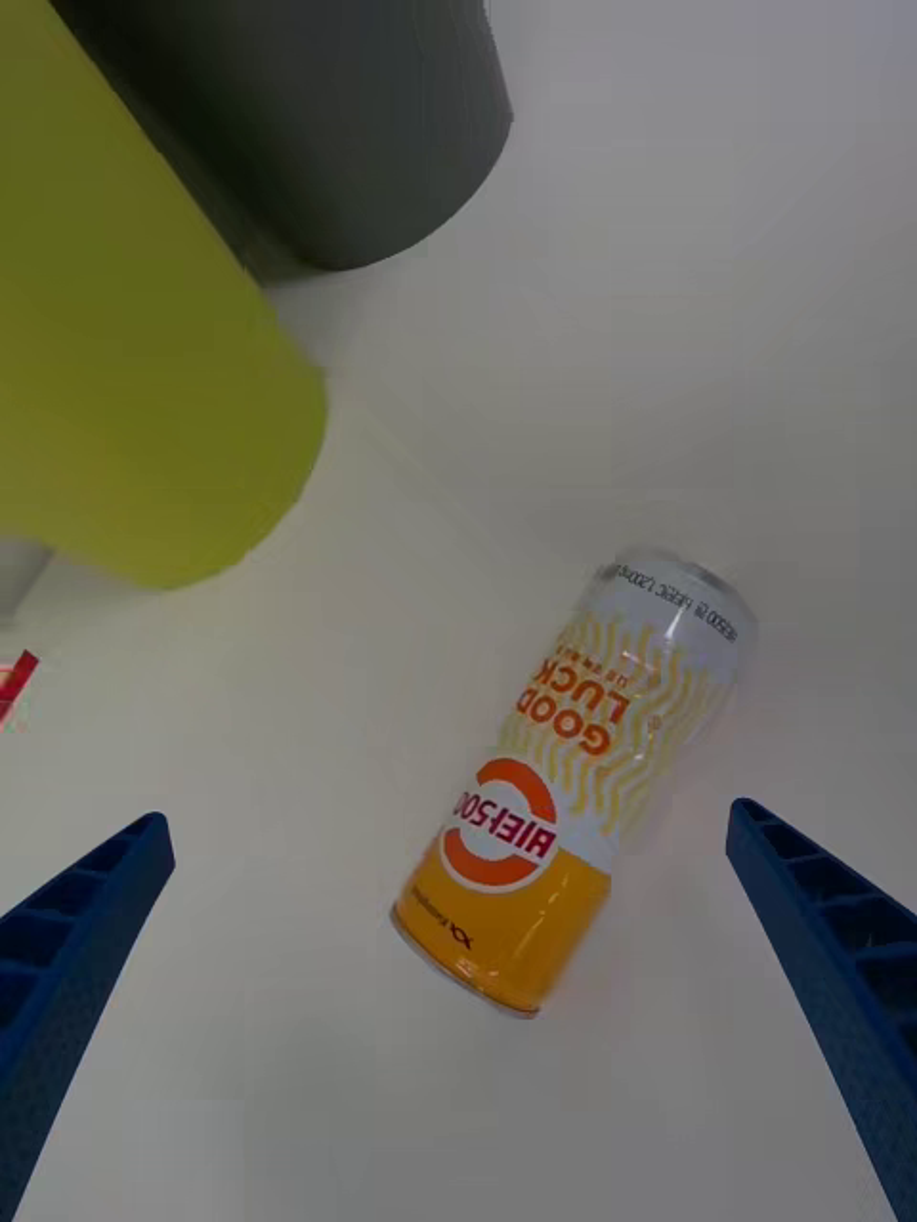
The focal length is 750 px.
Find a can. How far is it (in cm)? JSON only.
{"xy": [570, 776], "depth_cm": 20.7}
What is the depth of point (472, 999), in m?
0.240
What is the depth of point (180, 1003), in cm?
29.1
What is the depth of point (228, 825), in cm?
31.3
